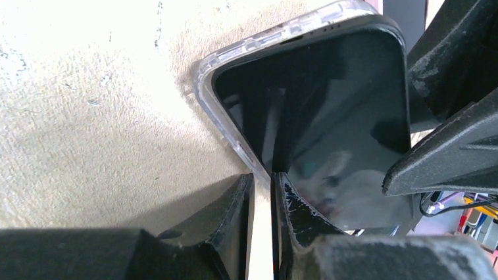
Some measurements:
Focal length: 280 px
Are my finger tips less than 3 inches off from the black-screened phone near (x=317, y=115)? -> Yes.
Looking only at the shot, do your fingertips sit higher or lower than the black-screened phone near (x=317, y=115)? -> Lower.
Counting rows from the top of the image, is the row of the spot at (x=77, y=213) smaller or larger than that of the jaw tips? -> Larger.
